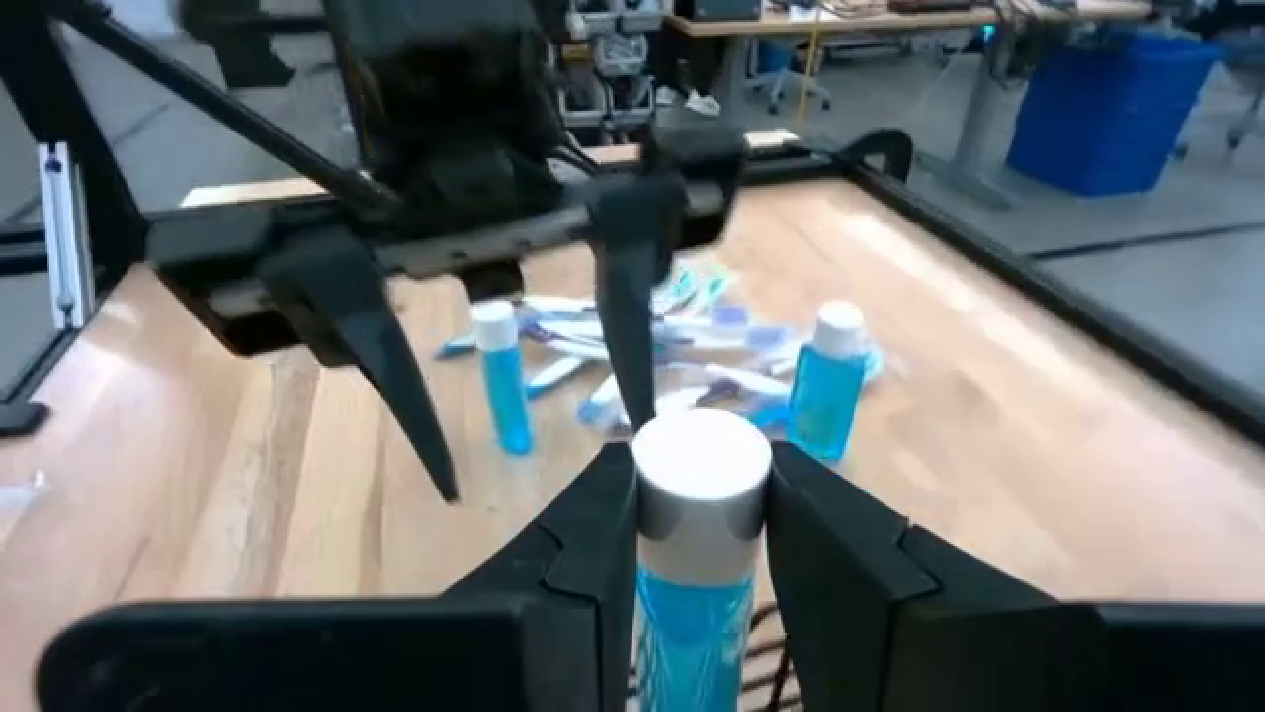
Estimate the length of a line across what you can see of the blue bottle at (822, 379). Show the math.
True span: about 3.4 cm
Opposite edges: (797, 374), (861, 387)
Span in the image = sqrt((861 - 797)^2 + (387 - 374)^2) = 65 px
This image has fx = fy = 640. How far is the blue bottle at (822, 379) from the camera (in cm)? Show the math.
Distance from the camera = focal length * true span / span in the image = 640 * 3.4 / 65 = 33.5 cm
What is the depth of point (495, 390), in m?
0.347
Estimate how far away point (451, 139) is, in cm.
19.3
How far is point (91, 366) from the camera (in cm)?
44.6
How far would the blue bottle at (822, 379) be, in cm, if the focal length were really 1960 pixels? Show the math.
Distance from the camera = focal length * true span / span in the image = 1960 * 3.4 / 65 = 102.5 cm
